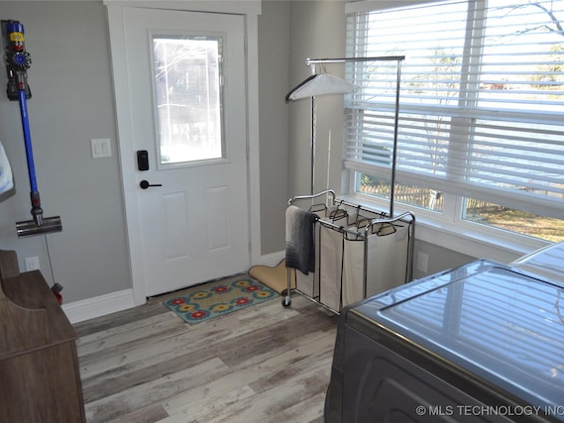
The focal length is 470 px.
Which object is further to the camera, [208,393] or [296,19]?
[296,19]

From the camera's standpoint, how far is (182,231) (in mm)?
3416

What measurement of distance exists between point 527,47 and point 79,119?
2.48m

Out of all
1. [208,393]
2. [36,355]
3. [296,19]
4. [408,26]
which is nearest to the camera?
[36,355]

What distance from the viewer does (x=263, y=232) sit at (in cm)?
385

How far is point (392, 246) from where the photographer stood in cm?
270

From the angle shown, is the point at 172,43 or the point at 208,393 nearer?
the point at 208,393

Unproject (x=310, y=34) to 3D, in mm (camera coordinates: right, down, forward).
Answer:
(210, -1296, 3454)

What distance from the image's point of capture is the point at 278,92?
366cm

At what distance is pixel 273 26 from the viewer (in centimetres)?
352

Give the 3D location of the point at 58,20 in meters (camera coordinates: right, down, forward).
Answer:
(-1.26, -1.08, 2.67)

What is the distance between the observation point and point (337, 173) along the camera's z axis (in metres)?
3.45

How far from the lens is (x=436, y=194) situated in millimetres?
2905

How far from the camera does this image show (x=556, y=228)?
2364 millimetres

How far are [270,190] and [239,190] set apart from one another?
29 cm

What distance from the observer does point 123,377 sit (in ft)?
8.21

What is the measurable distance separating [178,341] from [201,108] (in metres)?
1.58

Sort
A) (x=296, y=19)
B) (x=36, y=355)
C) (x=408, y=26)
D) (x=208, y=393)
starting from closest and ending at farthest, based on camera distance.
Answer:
(x=36, y=355) < (x=208, y=393) < (x=408, y=26) < (x=296, y=19)

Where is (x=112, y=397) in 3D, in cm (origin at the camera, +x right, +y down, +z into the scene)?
(-84, 92, 234)

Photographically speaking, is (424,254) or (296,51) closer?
(424,254)

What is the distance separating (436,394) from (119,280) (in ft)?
9.18

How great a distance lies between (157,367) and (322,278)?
42.7 inches

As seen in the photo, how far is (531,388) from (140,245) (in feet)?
9.44
